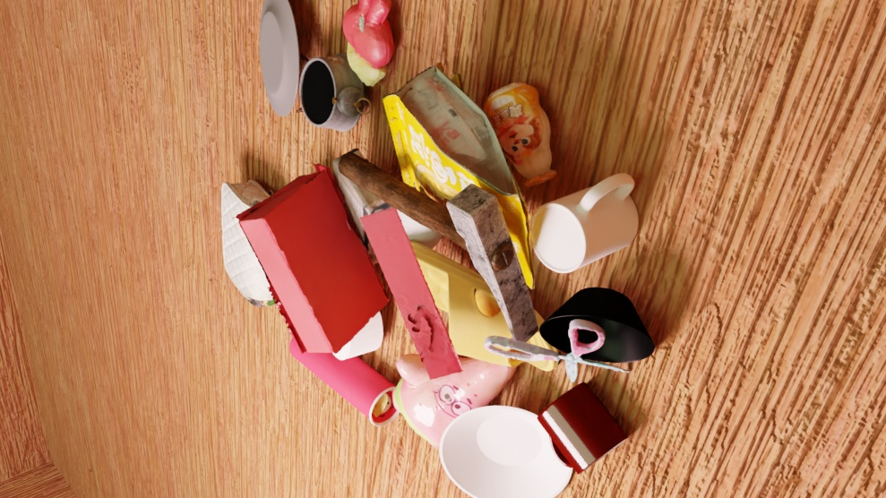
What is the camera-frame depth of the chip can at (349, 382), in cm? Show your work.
Opposite edges: (294, 338), (390, 419)
Actual span across the view ≈ 20.6 cm
Span in the image = √((390 − 294)² + (419 − 338)²) = 126 px
Focal length ≈ 820 px
Distance = focal length × actual span ÷ span in the image = 820 × 20.6 ÷ 126 = 134.1 cm
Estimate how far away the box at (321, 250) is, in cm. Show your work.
Opposite edges: (281, 188), (359, 345)
Actual span across the view ≈ 25.2 cm
Span in the image = √((359 − 281)² + (345 − 188)²) = 175 px
Distance = focal length × actual span ÷ span in the image = 820 × 25.2 ÷ 175 = 118.1 cm
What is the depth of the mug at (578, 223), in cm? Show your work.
Opposite edges: (533, 250), (636, 206)
Actual span across the view ≈ 11.5 cm
Span in the image = √((636 − 533)² + (250 − 206)²) = 112 px
Distance = focal length × actual span ÷ span in the image = 820 × 11.5 ÷ 112 = 84.2 cm
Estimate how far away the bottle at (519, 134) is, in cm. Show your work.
Opposite edges: (504, 85), (547, 180)
Actual span across the view ≈ 11.4 cm
Span in the image = √((547 − 504)² + (180 − 85)²) = 104 px
Distance = focal length × actual span ÷ span in the image = 820 × 11.4 ÷ 104 = 89.9 cm
